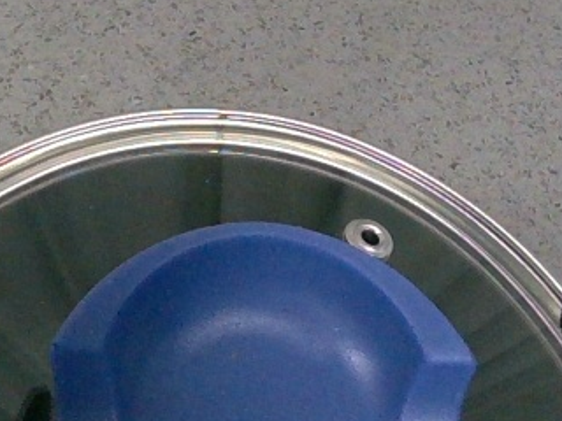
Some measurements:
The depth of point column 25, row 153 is 0.15 m.
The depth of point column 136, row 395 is 0.09 m.
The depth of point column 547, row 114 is 0.31 m.
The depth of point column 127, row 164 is 0.15 m.
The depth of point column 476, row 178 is 0.28 m.
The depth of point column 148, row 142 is 0.15 m.
